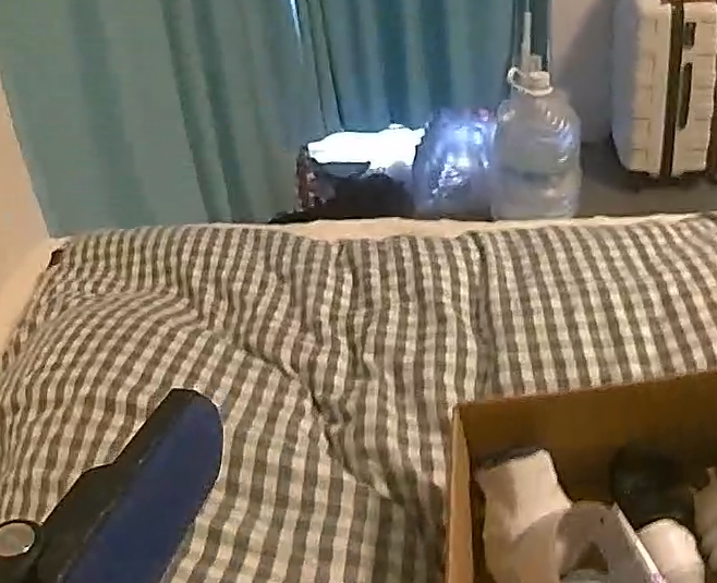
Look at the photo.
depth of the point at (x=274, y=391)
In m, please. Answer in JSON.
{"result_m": 0.550}
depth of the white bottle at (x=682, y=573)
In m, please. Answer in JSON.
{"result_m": 0.354}
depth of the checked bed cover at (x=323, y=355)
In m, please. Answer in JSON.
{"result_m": 0.585}
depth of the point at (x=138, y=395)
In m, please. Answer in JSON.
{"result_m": 0.515}
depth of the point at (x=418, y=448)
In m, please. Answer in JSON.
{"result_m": 0.494}
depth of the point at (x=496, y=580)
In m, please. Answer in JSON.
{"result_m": 0.398}
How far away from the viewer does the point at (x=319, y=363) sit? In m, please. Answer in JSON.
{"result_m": 0.578}
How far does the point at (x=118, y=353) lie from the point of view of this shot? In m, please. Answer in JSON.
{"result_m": 0.563}
